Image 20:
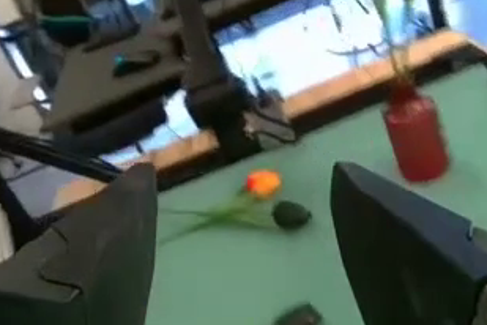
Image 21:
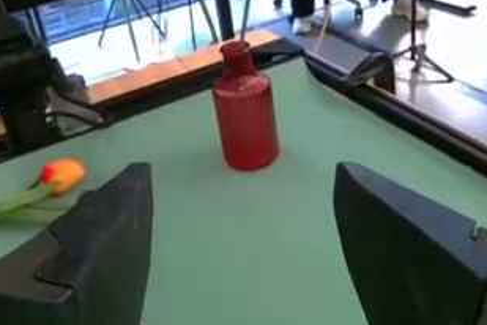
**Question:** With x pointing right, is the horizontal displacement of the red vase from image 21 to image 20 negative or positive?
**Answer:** positive

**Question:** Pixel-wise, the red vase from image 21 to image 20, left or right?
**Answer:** right

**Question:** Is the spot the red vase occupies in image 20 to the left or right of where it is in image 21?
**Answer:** right

